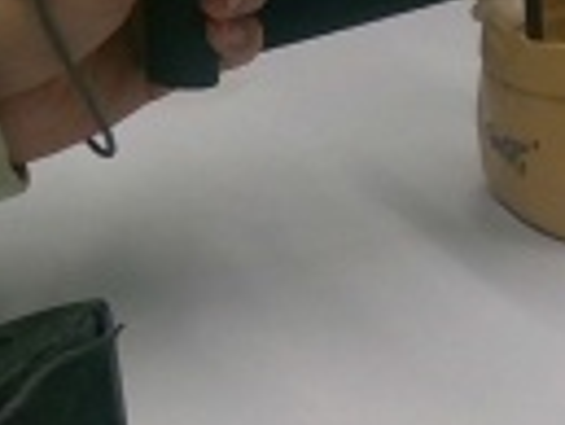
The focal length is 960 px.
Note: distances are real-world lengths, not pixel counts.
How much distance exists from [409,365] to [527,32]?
0.124m

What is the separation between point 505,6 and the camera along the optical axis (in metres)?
0.331

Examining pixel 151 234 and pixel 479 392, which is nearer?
pixel 479 392

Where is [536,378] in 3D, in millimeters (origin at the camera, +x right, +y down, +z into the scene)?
(75, 50, 275)

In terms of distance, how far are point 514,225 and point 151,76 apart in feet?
0.459

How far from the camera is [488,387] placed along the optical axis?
27.6 centimetres

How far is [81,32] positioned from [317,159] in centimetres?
14.5

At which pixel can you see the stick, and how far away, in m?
(532, 2), 0.325 m

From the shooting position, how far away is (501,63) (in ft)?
1.072

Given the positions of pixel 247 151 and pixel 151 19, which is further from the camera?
pixel 247 151

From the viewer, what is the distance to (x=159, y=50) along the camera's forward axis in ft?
1.097

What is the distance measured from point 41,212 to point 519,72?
220mm

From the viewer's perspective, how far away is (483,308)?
1.023 ft

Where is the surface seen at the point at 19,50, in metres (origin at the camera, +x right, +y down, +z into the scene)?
(-0.076, -0.048, 0.315)

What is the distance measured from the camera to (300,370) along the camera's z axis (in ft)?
0.992

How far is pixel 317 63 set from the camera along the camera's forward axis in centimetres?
54.4

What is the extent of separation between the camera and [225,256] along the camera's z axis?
0.376 metres

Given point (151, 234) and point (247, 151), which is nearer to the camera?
point (151, 234)
